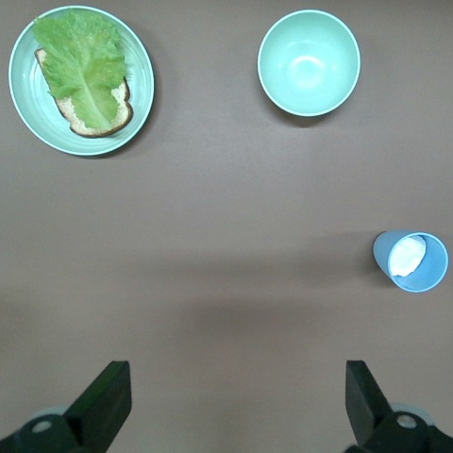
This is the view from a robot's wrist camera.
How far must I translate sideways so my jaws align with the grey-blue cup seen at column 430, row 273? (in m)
My estimate is 0.240 meters to the right.
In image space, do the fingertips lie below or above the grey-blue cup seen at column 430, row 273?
In the picture, the fingertips are below the grey-blue cup seen at column 430, row 273.
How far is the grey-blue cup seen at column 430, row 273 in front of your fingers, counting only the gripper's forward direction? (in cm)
33.4 centimeters from the fingertips.
